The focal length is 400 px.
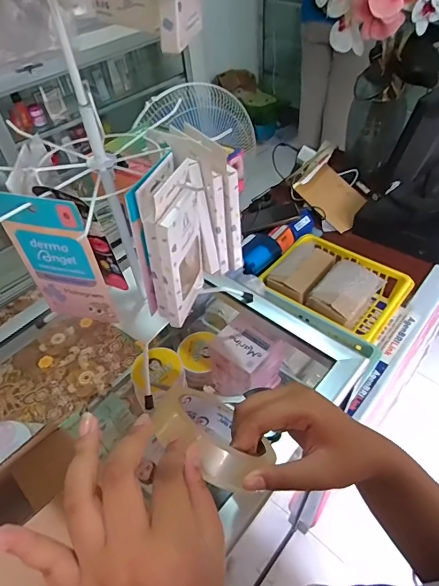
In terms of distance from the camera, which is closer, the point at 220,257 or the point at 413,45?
the point at 220,257

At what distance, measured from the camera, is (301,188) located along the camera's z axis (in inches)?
37.67

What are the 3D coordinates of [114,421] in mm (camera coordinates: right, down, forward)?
(-154, 192, 585)

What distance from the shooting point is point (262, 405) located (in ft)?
0.913

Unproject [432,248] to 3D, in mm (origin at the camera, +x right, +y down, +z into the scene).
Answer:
(476, -99, 864)

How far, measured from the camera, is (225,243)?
41.6cm

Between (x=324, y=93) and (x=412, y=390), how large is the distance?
161.0cm

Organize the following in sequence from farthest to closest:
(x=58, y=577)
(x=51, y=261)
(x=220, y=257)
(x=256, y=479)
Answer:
(x=220, y=257) → (x=51, y=261) → (x=256, y=479) → (x=58, y=577)

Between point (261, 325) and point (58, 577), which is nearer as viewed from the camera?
point (58, 577)

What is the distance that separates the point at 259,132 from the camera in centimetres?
274.0

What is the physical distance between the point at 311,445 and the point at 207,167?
0.250 m

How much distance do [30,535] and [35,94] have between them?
1777 mm

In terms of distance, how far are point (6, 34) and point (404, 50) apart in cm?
126.2

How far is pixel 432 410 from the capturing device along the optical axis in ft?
4.849

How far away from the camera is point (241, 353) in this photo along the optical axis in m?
0.528

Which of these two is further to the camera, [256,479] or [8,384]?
[8,384]

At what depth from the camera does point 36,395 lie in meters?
1.571

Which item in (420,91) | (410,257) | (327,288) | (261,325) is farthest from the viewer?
(420,91)

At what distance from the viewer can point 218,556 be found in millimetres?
224

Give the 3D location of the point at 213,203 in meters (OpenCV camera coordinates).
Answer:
(-0.005, -0.083, 0.378)

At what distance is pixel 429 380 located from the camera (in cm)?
149.4

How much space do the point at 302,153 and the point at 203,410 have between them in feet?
3.212

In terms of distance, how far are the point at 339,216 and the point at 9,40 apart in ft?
4.192
